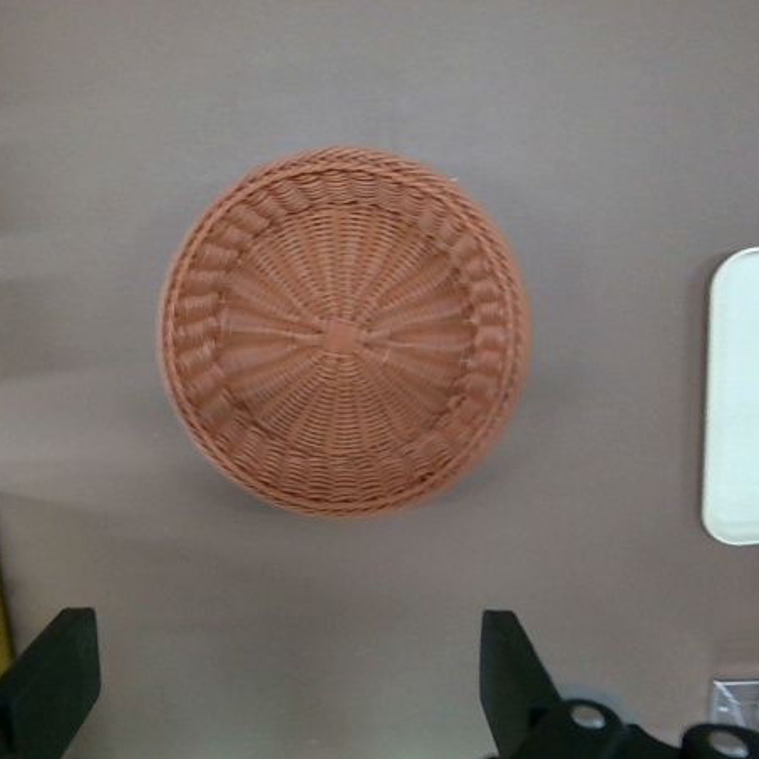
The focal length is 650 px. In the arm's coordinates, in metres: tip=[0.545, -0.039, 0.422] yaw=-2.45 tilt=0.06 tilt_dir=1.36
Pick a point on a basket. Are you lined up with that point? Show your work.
Basket: at (342, 330)
Going straight down, the gripper lands at: (349, 375)
Error right in the image ~ -0.006 m
Error up in the image ~ 0.039 m
Image right, in the arm's axes = (cos(yaw), sin(yaw)) = (cos(-2.45), sin(-2.45)) = (-0.770, -0.638)
Image up, in the arm's axes = (-sin(yaw), cos(yaw)) = (0.638, -0.770)
Move = error right * image right + error up * image up = -0.006 * (-0.770, -0.638) + 0.039 * (0.638, -0.770) = (0.030, -0.026) m
Target = tip + move = (0.545, -0.039) + (0.030, -0.026) = (0.575, -0.065) m
Length of the move = sqrt(0.030**2 + (-0.026)**2) = 0.040 m
Lined up (within 0.02 m)? 0.040 >= 0.02, so no
